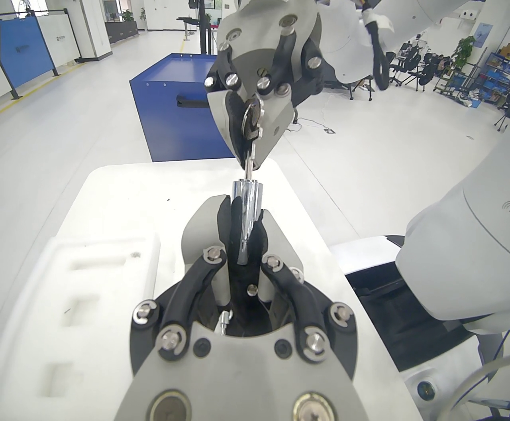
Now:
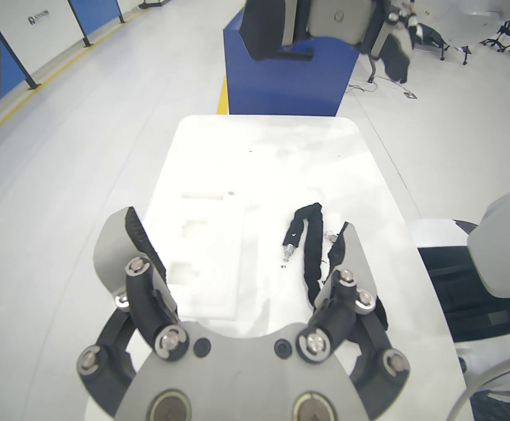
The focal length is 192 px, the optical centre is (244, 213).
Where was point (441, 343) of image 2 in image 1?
[395, 392]
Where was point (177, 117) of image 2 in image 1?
[110, 165]
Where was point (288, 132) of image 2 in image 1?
[210, 175]
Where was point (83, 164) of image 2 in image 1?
out of view
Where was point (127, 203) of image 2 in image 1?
[46, 268]
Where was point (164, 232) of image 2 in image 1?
[42, 321]
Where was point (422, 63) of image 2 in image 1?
[336, 104]
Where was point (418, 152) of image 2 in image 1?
[345, 178]
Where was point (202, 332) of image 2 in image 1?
on the gripper
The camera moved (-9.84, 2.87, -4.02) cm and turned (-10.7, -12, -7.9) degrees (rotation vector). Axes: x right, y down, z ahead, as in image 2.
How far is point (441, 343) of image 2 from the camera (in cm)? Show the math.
Same point in image 1: (395, 392)
Lens distortion: too large to triangulate
Estimated depth ≈ 28.8 cm
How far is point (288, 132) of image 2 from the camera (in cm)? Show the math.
Same point in image 1: (210, 175)
Lens distortion: small
Without the rotation = (210, 175) rotated by (10.7, 12, 7.9) degrees = (258, 135)
Parallax in x = 258 − 288 = -30 px
Pixels from centre = 258 − 244 = 14 px
Depth = (focal length × move right − pixels from centre × move ahead) / parallax = (192 × (-9.84) − 14 × (-4.02)) / (-30) = (-1889.28 − (-56.28)) / (-30) = -1833 / (-30) = 61.1 cm
